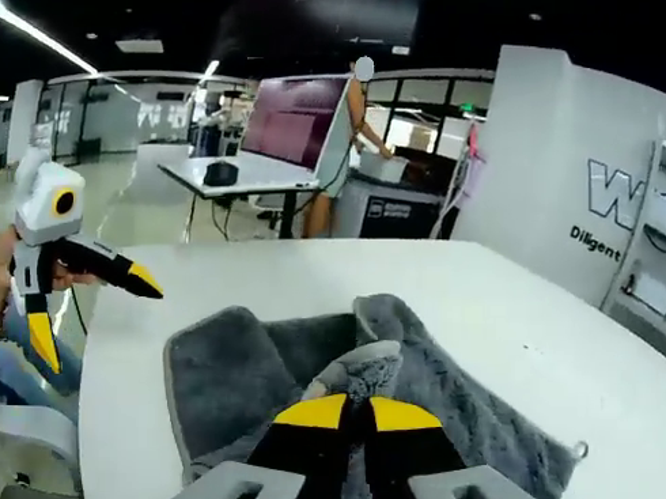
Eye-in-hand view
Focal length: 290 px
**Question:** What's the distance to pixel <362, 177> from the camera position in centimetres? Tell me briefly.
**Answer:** 230 cm or so.

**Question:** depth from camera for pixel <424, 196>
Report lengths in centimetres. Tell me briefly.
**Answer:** About 251 cm from the camera.

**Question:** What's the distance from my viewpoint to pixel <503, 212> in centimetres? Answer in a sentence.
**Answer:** I'd say 229 cm.

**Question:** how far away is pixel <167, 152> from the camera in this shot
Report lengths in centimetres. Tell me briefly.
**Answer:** Close to 293 cm.

